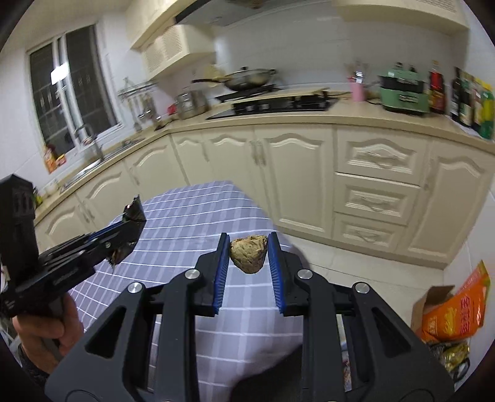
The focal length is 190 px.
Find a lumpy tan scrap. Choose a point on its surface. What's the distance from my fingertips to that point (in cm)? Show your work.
Where the fingertips would meet: pixel (250, 243), depth ≈ 12.9 cm
Lumpy tan scrap: pixel (249, 252), depth ≈ 11.5 cm
Forward = object depth − fingertip depth = 11.5 − 12.9 = -1.4 cm
Right of the fingertips ≈ -0.1 cm
Down from the fingertips ≈ 0.2 cm
Total distance = √(forward² + right² + down²) = √((-1.4)² + (-0.1)² + 0.2²) = 1.4 cm
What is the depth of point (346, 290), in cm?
6.9
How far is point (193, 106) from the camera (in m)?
1.544
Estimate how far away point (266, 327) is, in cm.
19.5
